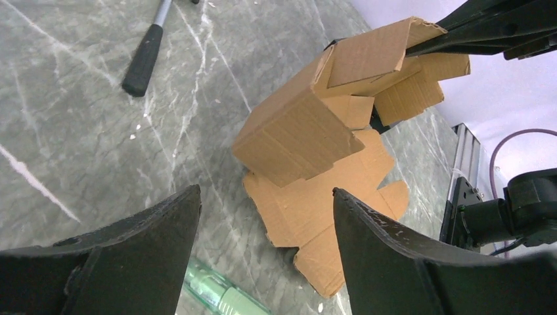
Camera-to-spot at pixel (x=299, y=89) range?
0.167 meters from the camera.

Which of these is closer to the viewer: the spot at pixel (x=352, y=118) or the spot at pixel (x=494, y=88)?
The spot at pixel (x=352, y=118), I think.

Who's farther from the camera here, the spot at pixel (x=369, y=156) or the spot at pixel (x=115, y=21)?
The spot at pixel (x=369, y=156) is more distant.

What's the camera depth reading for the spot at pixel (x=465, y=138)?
0.628 meters.

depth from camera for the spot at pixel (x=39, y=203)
About 0.182 meters from the camera.

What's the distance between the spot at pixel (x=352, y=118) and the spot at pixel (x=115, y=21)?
They're about 0.276 meters apart.

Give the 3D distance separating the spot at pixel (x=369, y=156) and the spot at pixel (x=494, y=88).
Best guess: 0.411 meters.

